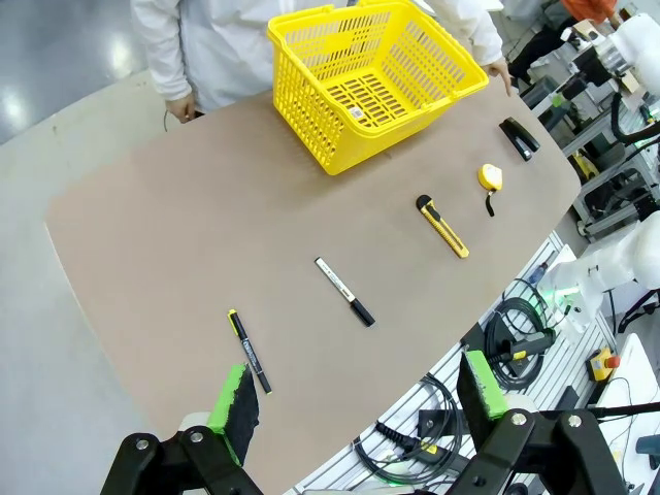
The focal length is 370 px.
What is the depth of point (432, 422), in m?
0.703
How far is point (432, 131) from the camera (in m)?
0.776
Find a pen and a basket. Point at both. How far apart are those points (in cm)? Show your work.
Pen: at (356, 304), depth ≈ 58.7 cm
Basket: at (369, 71), depth ≈ 76.9 cm
Gap across the image ≈ 49.0 cm
Depth gap = 76.9 - 58.7 = 18.2 cm
Distance = sqrt(gap across the image^2 + depth gap^2) = sqrt(49.0^2 + 18.2^2) = 52.3 cm
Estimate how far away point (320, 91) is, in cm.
47.5
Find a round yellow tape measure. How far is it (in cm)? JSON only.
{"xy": [489, 174], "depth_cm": 75.7}
